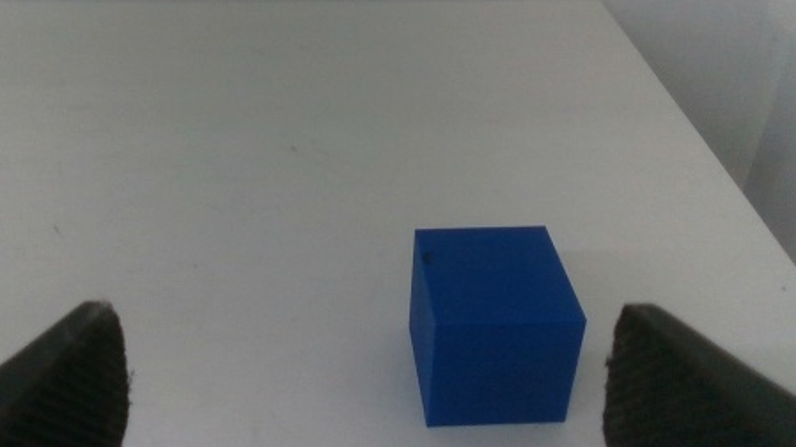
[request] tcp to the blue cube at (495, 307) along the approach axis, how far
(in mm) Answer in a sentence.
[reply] The axial distance from the jaws to the blue cube at (495, 307) is 127 mm.
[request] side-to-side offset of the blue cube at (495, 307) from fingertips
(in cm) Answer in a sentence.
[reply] I need to move sideways to line up with the blue cube at (495, 307), and the move is 4.9 cm right.
